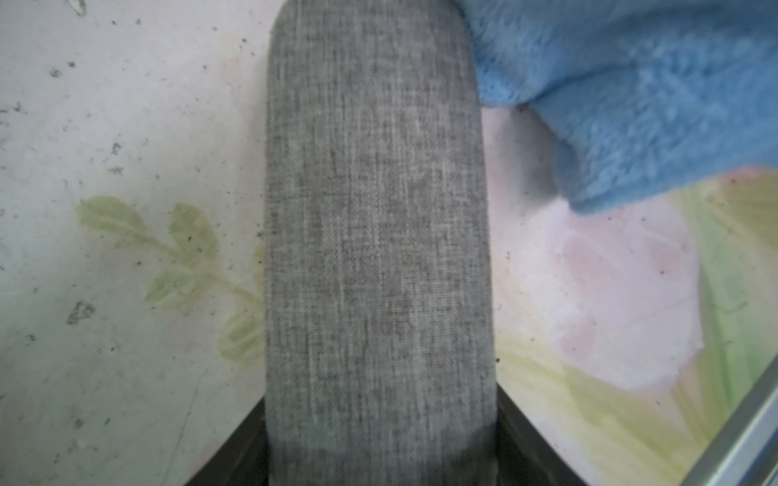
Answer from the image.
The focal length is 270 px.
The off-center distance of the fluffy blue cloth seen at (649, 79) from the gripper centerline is 0.061 metres to the right.
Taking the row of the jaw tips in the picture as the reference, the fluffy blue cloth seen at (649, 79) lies above it.
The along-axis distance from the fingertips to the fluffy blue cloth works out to 0.009 metres.
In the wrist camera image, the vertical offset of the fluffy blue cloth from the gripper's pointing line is 0.090 metres up.
